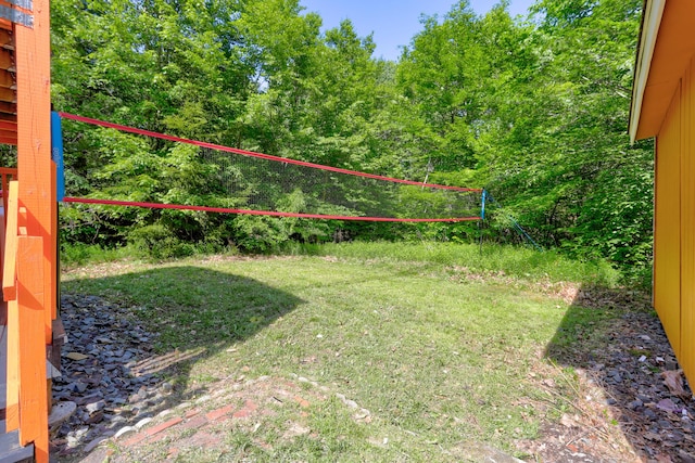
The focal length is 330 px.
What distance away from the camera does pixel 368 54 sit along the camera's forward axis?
43.7ft

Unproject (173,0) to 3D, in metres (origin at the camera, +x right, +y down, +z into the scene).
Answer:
(-5.02, -6.66, 9.37)

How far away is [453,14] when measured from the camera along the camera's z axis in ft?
37.2

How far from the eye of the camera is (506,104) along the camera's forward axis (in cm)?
810

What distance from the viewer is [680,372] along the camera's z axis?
282 centimetres

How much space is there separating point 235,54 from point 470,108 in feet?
24.9

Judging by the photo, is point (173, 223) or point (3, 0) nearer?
point (3, 0)

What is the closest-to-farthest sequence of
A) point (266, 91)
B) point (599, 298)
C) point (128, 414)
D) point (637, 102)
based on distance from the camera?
point (128, 414)
point (637, 102)
point (599, 298)
point (266, 91)

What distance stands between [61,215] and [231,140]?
427 centimetres

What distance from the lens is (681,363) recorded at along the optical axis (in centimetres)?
287

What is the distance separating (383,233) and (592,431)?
32.7ft

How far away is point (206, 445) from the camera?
1.70 metres

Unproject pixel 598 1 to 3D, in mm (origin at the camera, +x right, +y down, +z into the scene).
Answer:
(5053, -4627, 6543)

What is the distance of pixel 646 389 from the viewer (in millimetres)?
2656

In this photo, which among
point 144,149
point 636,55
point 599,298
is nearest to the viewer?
point 636,55

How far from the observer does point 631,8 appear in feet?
19.7

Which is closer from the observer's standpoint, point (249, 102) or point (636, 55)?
point (636, 55)

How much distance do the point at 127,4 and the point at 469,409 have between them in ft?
36.7

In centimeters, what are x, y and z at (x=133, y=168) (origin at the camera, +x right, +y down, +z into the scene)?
(-488, -143, 740)

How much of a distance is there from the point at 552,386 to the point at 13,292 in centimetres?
361

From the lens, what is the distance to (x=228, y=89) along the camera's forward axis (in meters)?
9.73

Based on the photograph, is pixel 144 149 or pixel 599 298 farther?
pixel 144 149

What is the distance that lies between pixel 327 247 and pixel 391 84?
27.4 ft
